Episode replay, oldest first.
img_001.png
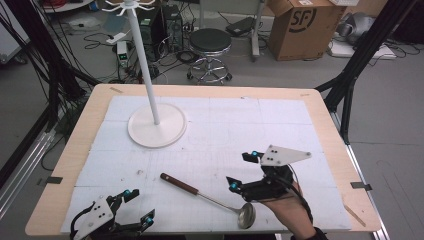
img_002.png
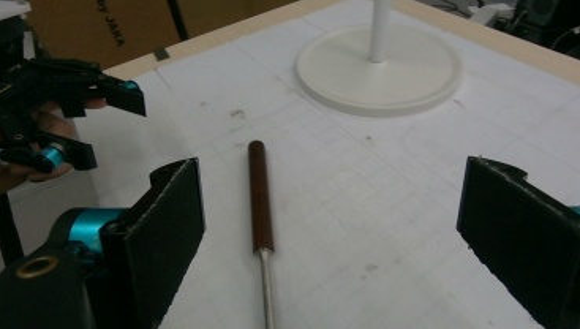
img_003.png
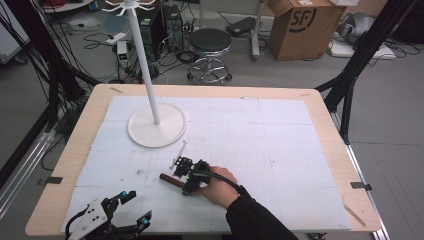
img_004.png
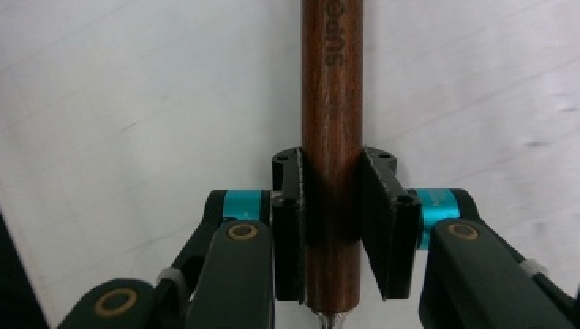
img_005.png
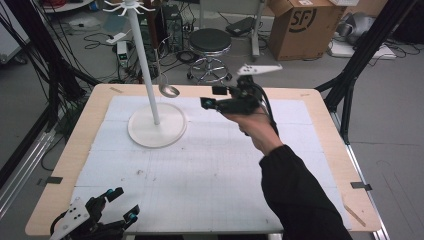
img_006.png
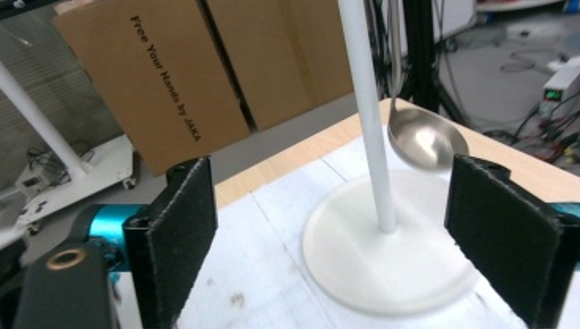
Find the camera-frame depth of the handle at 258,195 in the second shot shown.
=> 299 mm
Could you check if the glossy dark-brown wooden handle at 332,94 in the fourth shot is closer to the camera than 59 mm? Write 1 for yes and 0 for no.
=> 0
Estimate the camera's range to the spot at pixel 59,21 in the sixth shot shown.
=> 1568 mm
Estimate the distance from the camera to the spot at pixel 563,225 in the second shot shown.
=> 63 mm
